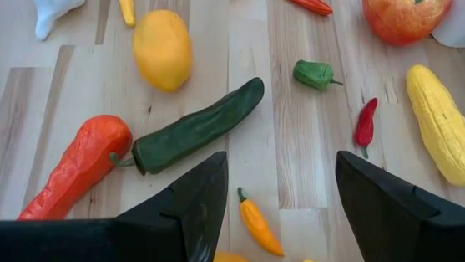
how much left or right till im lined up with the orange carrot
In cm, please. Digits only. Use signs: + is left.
15.5
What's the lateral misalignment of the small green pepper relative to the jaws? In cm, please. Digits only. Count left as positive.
-4.5
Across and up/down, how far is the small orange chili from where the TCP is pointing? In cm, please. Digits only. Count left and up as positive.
(1.1, -10.2)
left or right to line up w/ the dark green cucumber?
left
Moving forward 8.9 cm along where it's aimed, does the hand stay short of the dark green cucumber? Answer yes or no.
yes
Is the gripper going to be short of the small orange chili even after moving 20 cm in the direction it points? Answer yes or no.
no
